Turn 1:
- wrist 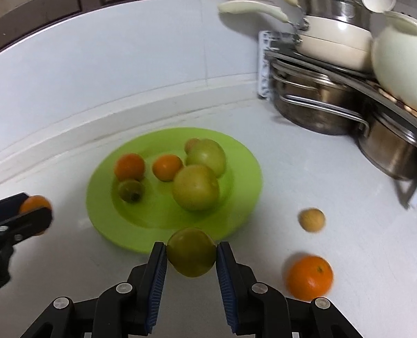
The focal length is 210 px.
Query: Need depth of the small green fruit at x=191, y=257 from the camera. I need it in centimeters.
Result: 10.8
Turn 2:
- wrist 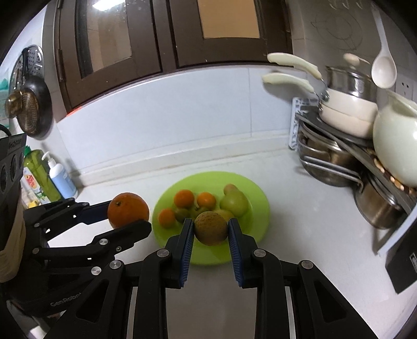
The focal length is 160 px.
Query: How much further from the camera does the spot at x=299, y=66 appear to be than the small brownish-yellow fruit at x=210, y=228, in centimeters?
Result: 14.3
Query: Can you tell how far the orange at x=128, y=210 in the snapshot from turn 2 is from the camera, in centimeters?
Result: 12.5
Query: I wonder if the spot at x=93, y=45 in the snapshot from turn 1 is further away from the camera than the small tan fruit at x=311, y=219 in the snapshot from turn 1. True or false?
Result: True.
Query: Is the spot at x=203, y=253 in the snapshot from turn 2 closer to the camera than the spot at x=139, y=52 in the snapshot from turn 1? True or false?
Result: True.
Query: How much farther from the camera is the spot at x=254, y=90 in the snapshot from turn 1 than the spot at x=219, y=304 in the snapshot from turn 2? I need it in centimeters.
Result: 30.7
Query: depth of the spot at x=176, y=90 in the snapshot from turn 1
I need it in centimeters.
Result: 41.7
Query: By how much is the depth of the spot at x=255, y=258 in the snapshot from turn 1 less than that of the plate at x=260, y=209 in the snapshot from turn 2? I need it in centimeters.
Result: 9.0
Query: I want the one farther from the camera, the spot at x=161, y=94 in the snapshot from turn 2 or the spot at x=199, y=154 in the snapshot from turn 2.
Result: spot at x=199, y=154 in the snapshot from turn 2
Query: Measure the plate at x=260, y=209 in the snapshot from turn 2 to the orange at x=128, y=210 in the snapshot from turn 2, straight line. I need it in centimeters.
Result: 22.8
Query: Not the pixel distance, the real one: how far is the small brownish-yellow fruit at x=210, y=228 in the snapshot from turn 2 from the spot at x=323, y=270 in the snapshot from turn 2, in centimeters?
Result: 22.5
